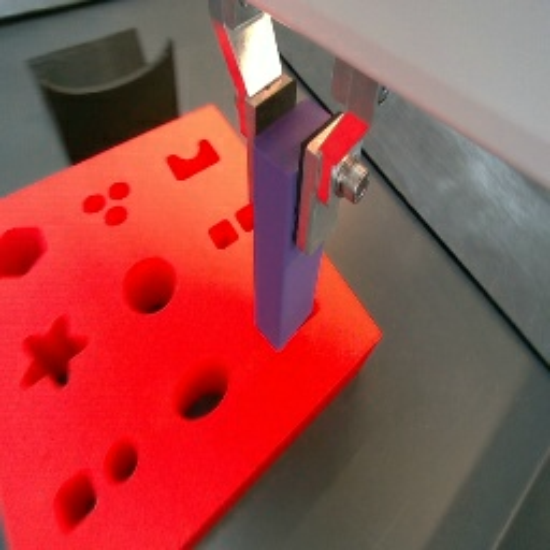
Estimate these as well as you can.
the surface at <243, 213> depth value: 28.0 cm
estimated depth of the surface at <441, 65>: 6.2 cm
lens-to-surface at <125, 499> distance: 17.8 cm
the surface at <114, 381> depth from viewpoint: 20.4 cm
distance camera to the surface at <254, 198>: 13.6 cm
depth of the surface at <469, 456>: 26.2 cm
